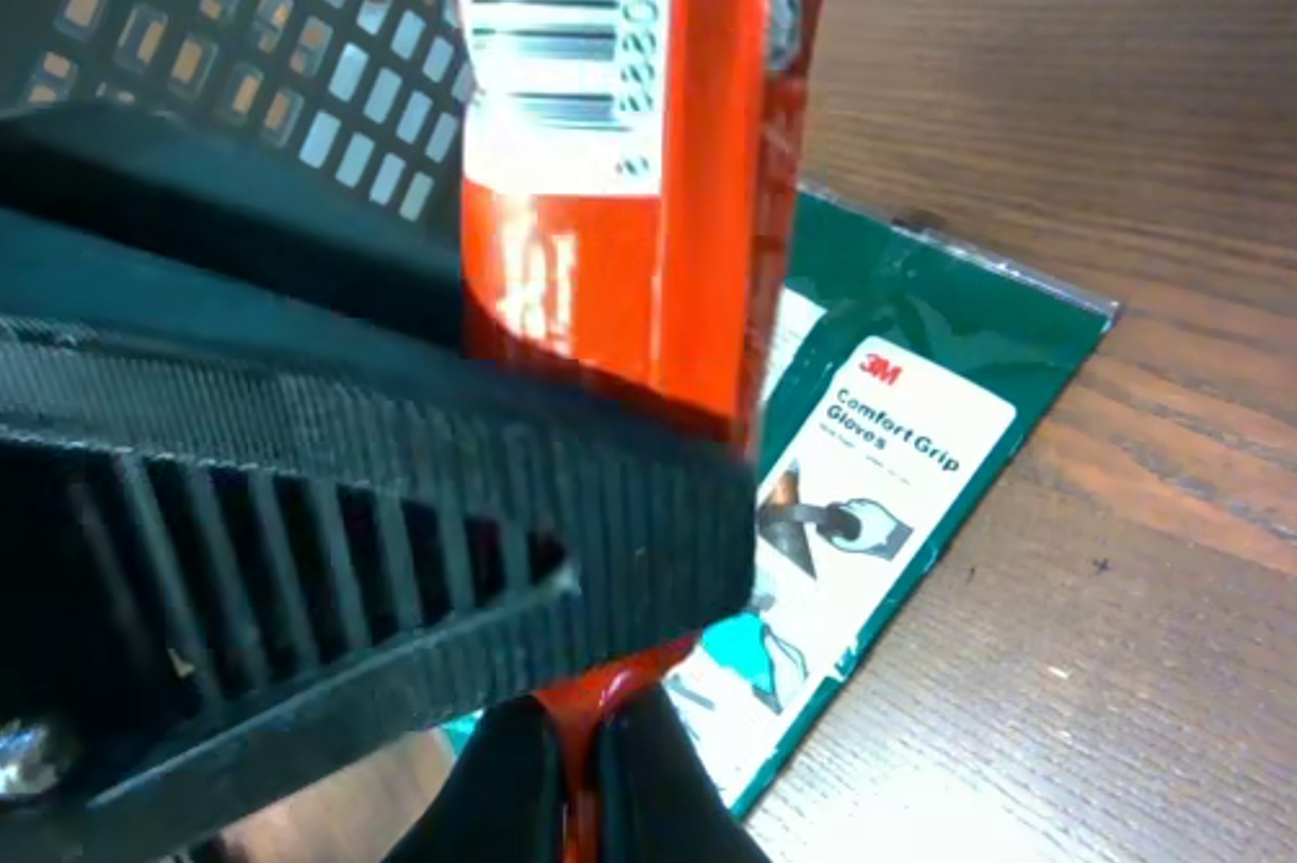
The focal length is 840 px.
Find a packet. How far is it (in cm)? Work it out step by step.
Position in the image: (936, 337)
Opposite edges: (764, 789), (962, 245)
Apparent size = √((962 - 764)² + (789 - 245)²) = 579 px
Physical size ≈ 21.1 cm
Distance from the camera = focal length · physical size / apparent size = 840 · 21.1 / 579 = 30.6 cm
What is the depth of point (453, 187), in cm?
48.3
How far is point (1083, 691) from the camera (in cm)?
25.1
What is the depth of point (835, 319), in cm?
32.5
